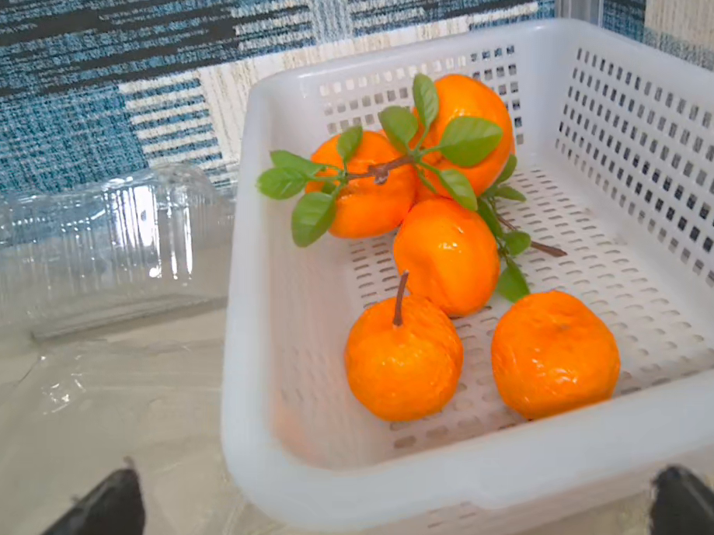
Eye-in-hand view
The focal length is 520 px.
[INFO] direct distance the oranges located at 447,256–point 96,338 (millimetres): 252
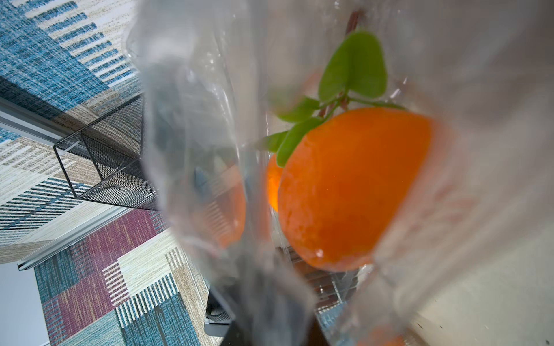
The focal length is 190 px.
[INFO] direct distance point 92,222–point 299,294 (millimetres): 966
